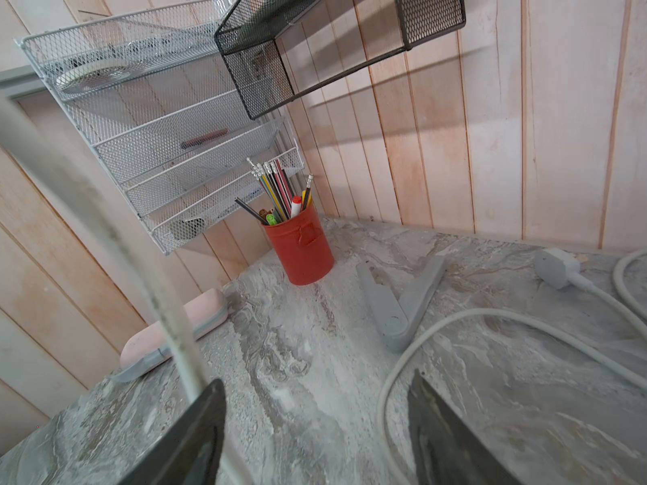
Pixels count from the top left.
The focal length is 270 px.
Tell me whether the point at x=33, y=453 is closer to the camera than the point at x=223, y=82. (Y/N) Y
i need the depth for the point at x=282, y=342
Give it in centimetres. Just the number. 37.8
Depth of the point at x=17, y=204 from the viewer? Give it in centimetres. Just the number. 42.3
